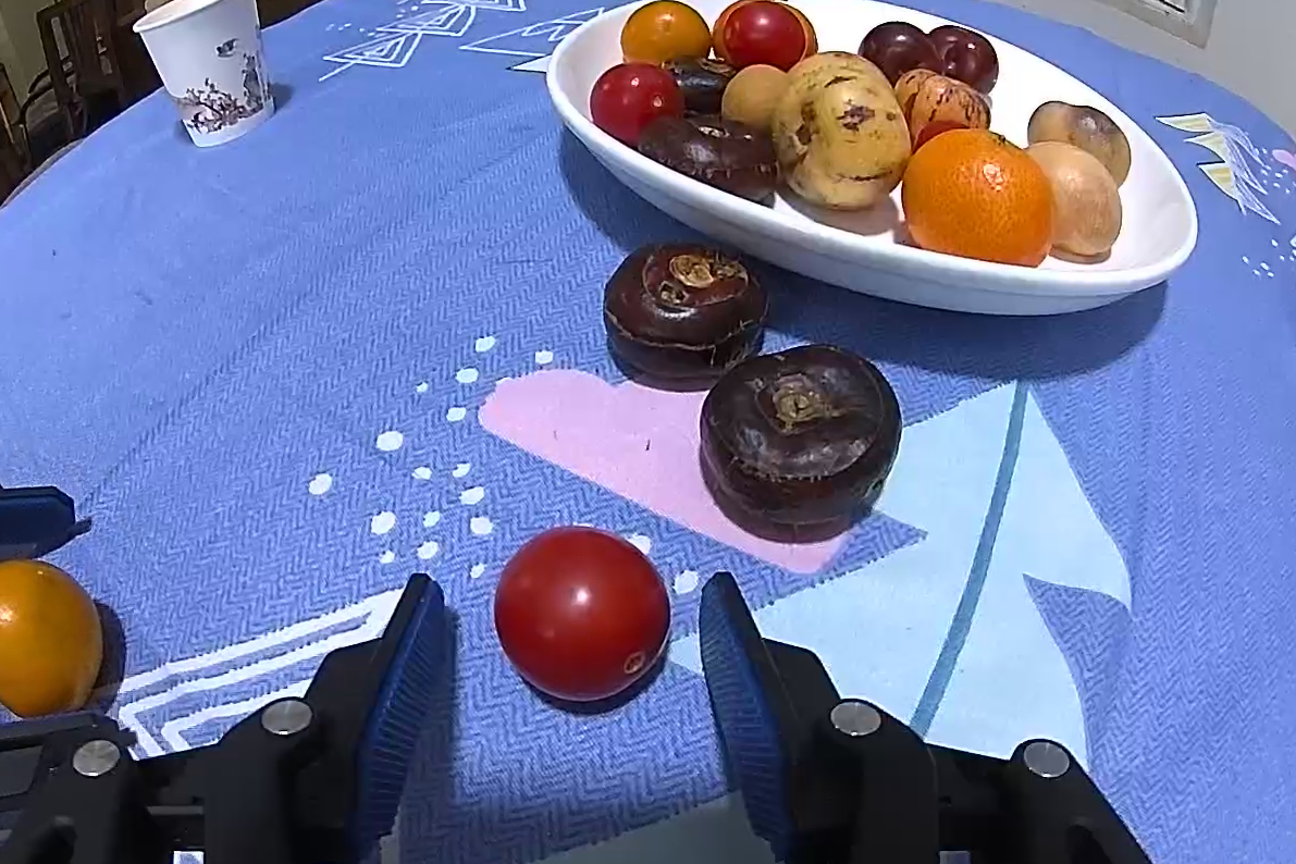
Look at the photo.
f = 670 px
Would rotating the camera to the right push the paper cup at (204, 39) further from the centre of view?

Yes

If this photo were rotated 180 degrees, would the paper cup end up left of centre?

No

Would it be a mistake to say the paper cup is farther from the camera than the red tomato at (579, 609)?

No

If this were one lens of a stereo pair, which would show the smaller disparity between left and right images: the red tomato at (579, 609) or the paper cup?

The paper cup

